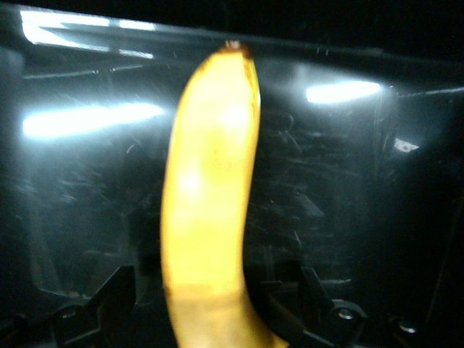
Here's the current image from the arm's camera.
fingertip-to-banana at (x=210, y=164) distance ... 0.088 meters
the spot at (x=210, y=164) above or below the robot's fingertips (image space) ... above
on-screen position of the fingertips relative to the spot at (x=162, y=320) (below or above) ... above
